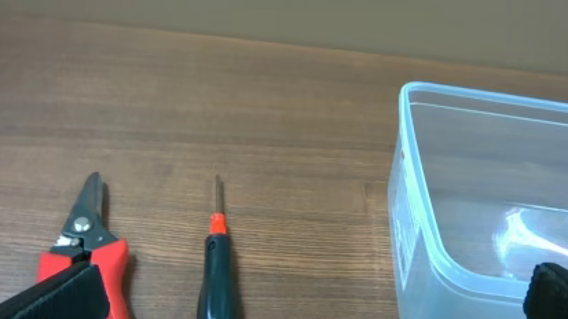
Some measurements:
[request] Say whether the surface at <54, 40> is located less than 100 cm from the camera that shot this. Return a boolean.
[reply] true
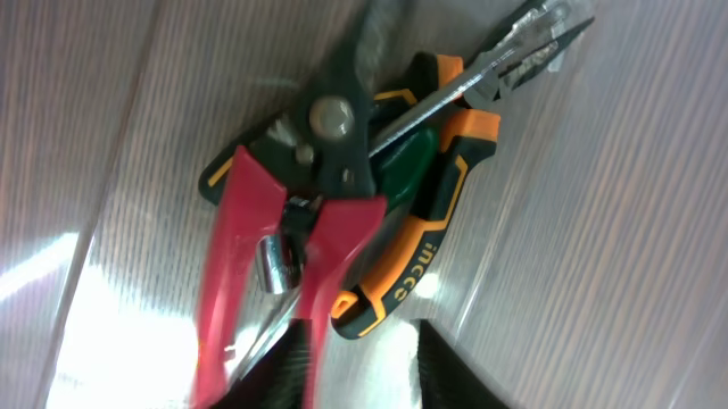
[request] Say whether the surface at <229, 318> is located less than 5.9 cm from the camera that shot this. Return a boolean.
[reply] false
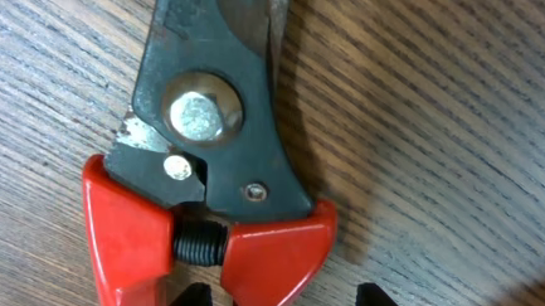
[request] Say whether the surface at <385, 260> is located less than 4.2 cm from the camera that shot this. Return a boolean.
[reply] false
